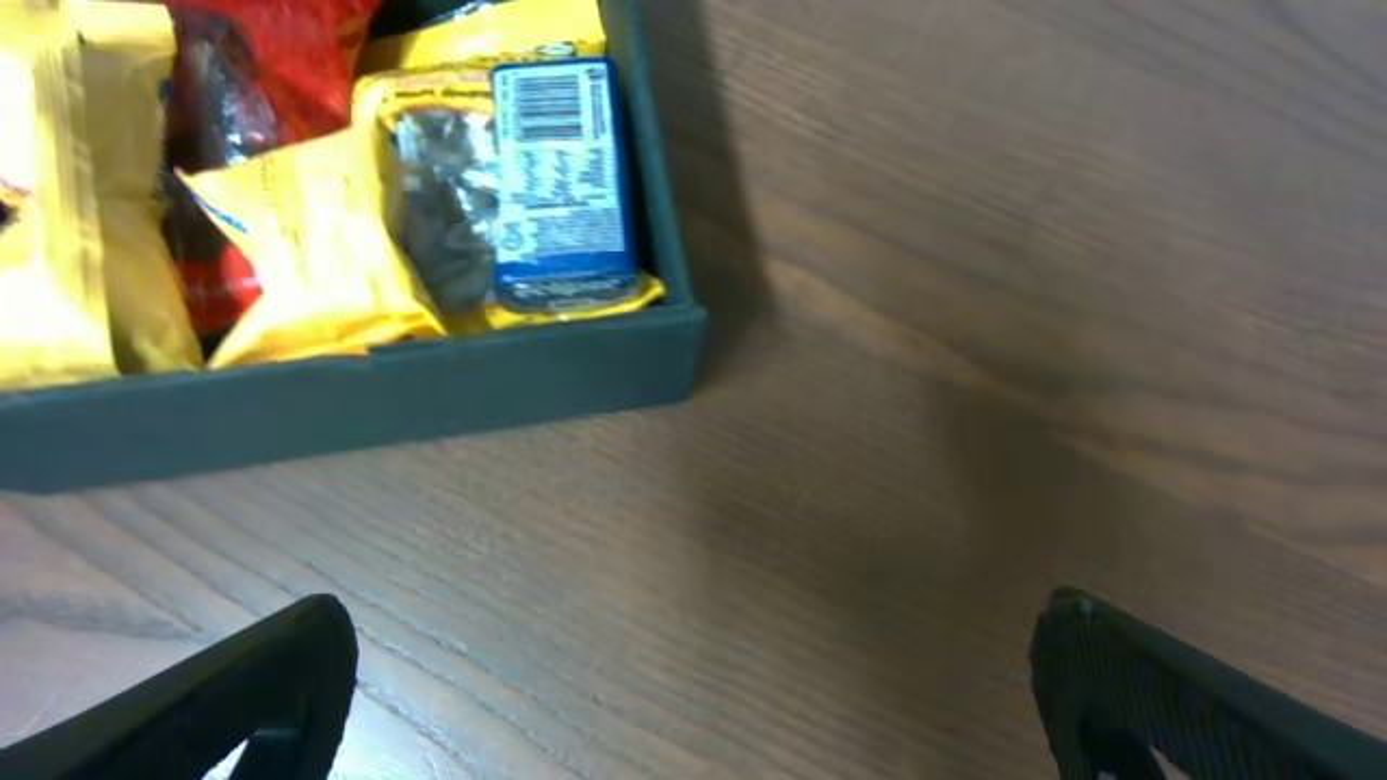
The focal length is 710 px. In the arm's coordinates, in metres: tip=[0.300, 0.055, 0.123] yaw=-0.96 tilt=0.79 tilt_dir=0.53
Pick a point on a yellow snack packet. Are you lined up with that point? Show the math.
Yellow snack packet: at (55, 332)
Where the gripper would land if it went straight down: (648, 647)
Offset right in the picture ~ -0.148 m
Offset up in the picture ~ 0.069 m
Picture right, in the arm's axes = (cos(yaw), sin(yaw)) = (cos(-0.96), sin(-0.96)) = (0.574, -0.819)
Picture up, in the arm's axes = (-sin(yaw), cos(yaw)) = (0.819, 0.574)
Move = offset right * picture right + offset up * picture up = -0.148 * (0.574, -0.819) + 0.069 * (0.819, 0.574) = (-0.028, 0.161) m
New position = tip + move = (0.300, 0.055) + (-0.028, 0.161) = (0.272, 0.216) m
Distance to move = sqrt((-0.028)**2 + 0.161**2) = 0.163 m
Lined up (within 0.02 m)? 0.163 >= 0.02, so no
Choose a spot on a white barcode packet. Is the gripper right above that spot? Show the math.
White barcode packet: at (566, 245)
Where the gripper would land if it went straight down: (648, 647)
Offset right in the picture ~ -0.028 m
Offset up in the picture ~ 0.104 m
Picture right, in the arm's axes = (cos(yaw), sin(yaw)) = (cos(-0.96), sin(-0.96)) = (0.574, -0.819)
Picture up, in the arm's axes = (-sin(yaw), cos(yaw)) = (0.819, 0.574)
Move = offset right * picture right + offset up * picture up = -0.028 * (0.574, -0.819) + 0.104 * (0.819, 0.574) = (0.069, 0.083) m
New position = tip + move = (0.300, 0.055) + (0.069, 0.083) = (0.369, 0.138) m
Distance to move = sqrt(0.069**2 + 0.083**2) = 0.108 m
Lined up (within 0.02 m)? 0.108 >= 0.02, so no
